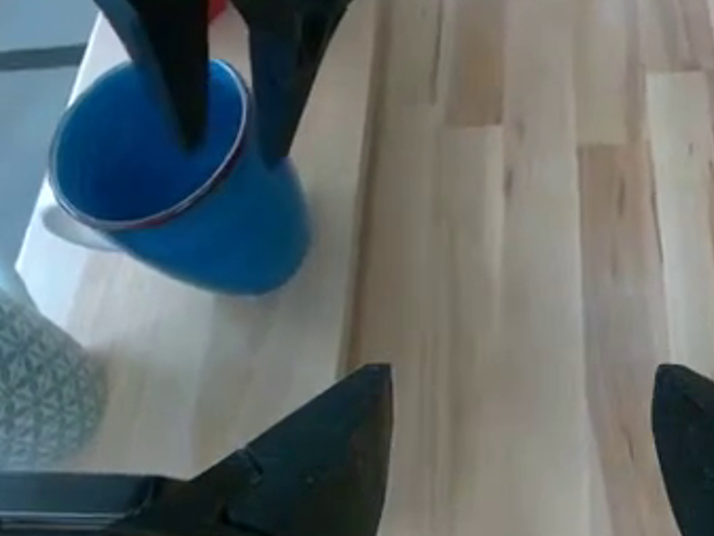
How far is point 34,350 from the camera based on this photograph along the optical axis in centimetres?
31.6

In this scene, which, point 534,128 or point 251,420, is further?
point 534,128

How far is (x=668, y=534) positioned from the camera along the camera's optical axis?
0.976ft

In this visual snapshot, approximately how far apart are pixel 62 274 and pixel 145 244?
14.9 cm

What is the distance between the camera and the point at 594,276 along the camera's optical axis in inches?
14.21

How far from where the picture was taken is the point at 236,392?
0.35 m

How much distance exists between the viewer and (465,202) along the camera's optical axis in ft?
1.33

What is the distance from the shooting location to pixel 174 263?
299mm

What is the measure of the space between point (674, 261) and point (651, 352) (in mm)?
54

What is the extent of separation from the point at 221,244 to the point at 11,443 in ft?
0.41

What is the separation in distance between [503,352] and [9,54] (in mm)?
1892

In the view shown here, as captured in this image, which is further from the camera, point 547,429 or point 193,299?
point 193,299

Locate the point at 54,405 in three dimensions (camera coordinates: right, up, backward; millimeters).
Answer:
(-131, -61, -327)

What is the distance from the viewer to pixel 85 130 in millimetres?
308

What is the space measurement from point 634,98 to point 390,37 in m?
0.17

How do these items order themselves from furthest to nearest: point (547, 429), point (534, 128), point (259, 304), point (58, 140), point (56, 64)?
1. point (56, 64)
2. point (534, 128)
3. point (259, 304)
4. point (547, 429)
5. point (58, 140)

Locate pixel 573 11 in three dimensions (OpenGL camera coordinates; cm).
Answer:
(14.4, 17.1, -44.2)

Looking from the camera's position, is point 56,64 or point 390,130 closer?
point 390,130

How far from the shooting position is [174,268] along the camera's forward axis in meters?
0.30

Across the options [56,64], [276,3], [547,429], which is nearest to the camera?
[276,3]

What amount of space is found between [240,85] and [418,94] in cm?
19.0

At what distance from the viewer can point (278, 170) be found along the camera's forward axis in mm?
300

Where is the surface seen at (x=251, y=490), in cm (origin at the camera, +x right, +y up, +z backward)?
(-1.0, -2.1, -6.8)
